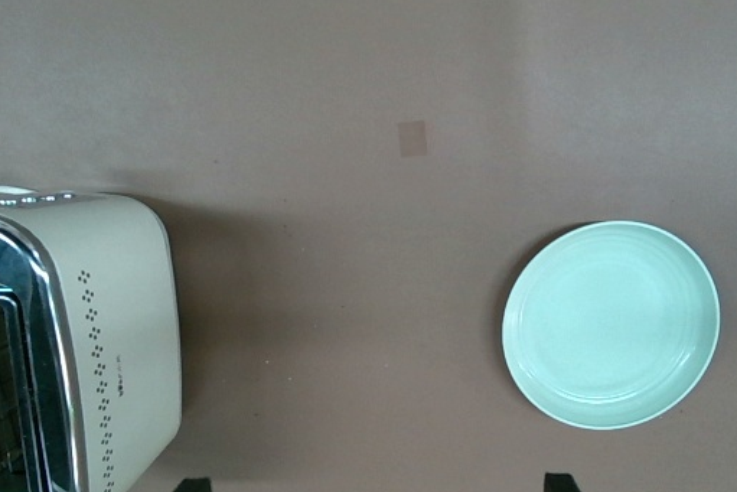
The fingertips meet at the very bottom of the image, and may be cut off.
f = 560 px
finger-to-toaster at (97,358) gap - 30.1 centimeters
